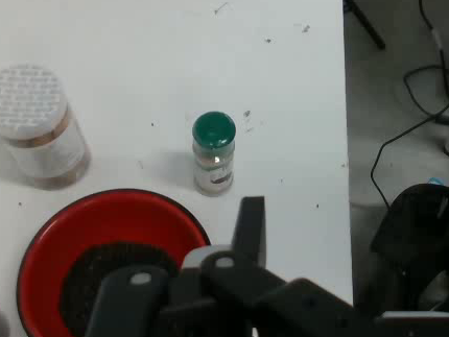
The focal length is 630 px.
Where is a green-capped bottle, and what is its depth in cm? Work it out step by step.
Pixel: (215, 153)
Edge pixels: (193, 152), (233, 152)
Span in pixels = 233 - 193 = 40 px
True span ≈ 3.4 cm
Depth = focal length × true span / span in pixels = 630 × 3.4 / 40 = 53.5 cm
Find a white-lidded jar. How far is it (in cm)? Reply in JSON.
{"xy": [33, 125], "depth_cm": 50.3}
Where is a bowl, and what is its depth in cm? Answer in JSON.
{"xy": [46, 244], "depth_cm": 52.3}
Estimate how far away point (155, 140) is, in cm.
63.9
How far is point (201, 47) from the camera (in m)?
0.70
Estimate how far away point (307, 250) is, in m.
0.60
